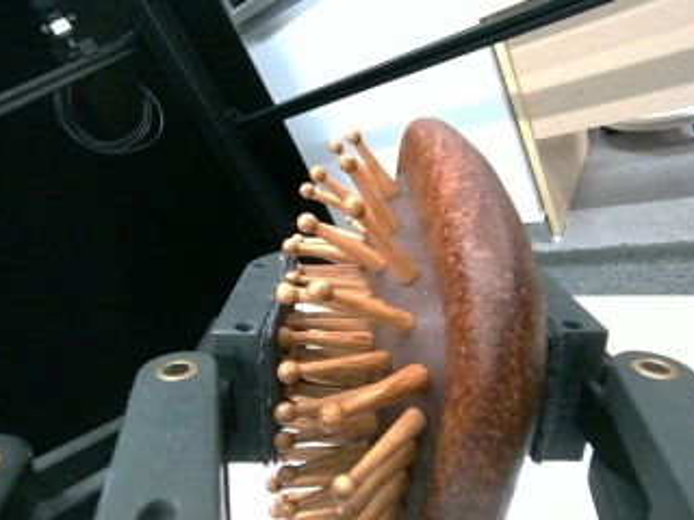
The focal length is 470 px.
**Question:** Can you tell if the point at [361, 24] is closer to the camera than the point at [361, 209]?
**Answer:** No.

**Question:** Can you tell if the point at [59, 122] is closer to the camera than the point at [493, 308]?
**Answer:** No.

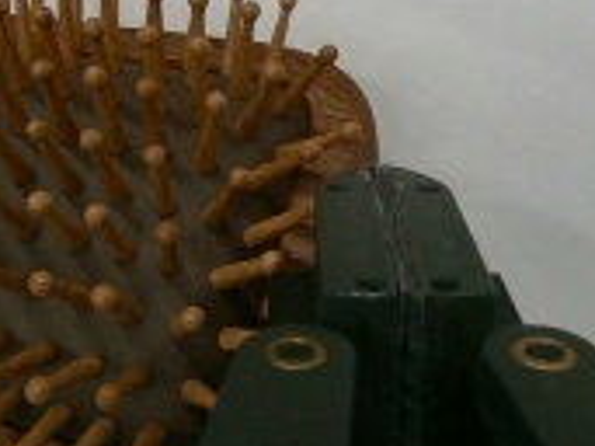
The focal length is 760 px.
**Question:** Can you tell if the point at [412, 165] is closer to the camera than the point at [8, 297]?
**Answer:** No.

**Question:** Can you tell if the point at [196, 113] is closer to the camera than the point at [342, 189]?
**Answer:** No.

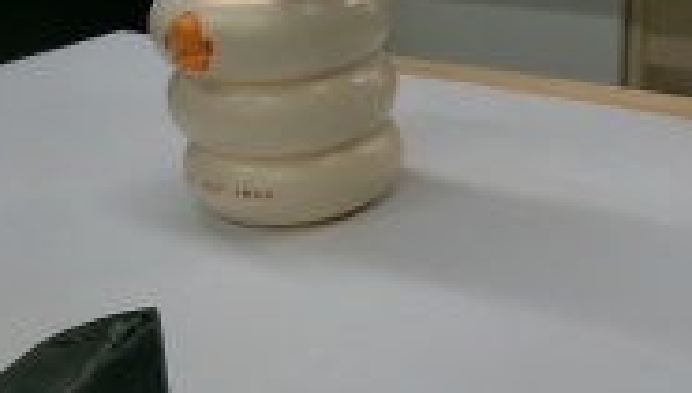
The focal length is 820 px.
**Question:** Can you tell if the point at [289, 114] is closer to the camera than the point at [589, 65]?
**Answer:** Yes.

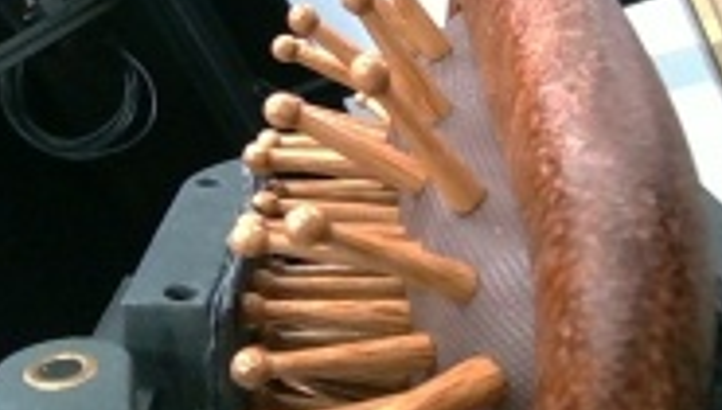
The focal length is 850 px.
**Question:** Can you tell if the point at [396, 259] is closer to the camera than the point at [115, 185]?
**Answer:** Yes.

